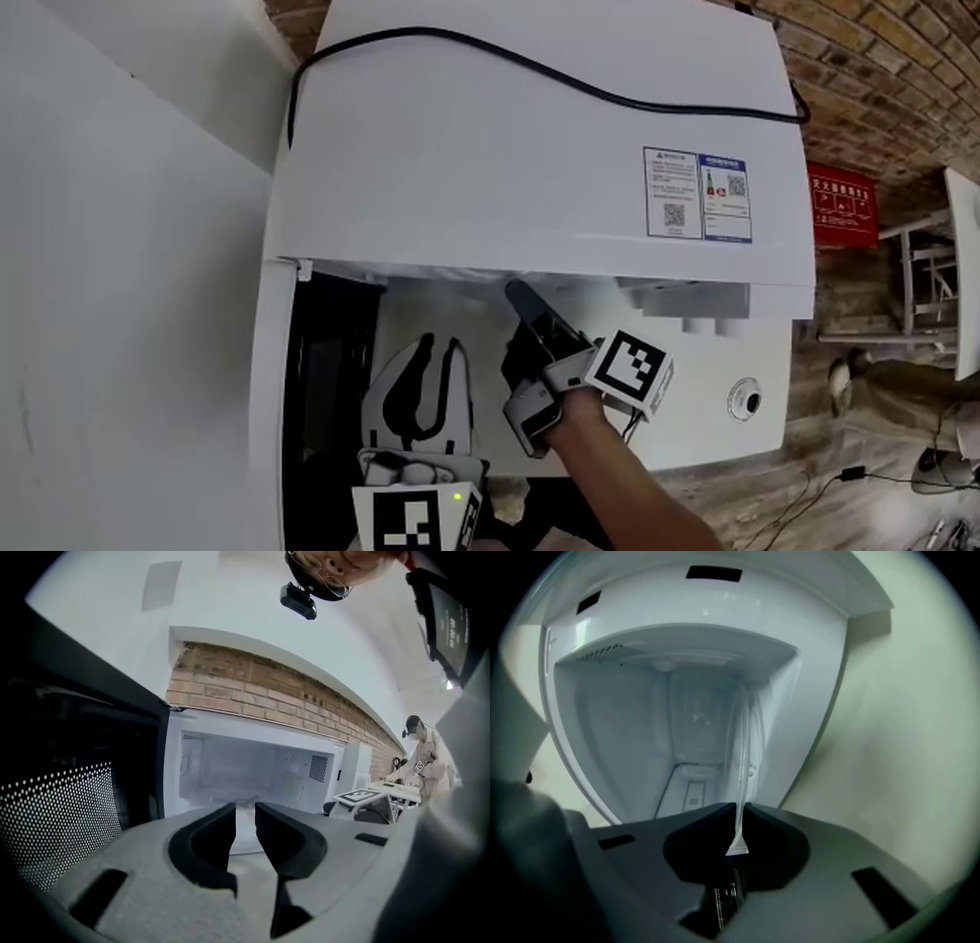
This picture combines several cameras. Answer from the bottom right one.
Can you tell how far the point at <717, 693> is from the camera? 28.6 cm.
Check: the point at <715, 774> nearer than 60 cm to camera? Yes.
how about the point at <716, 792>, is it farther than 13 cm from the camera Yes.
Depth of the point at <645, 770> from the viewer? 18.7 cm.
From where this photo was taken, how far away is the point at <705, 753>? 37.2 cm.
how far apart the point at <716, 792> and the point at <715, 774> 6.2 cm.
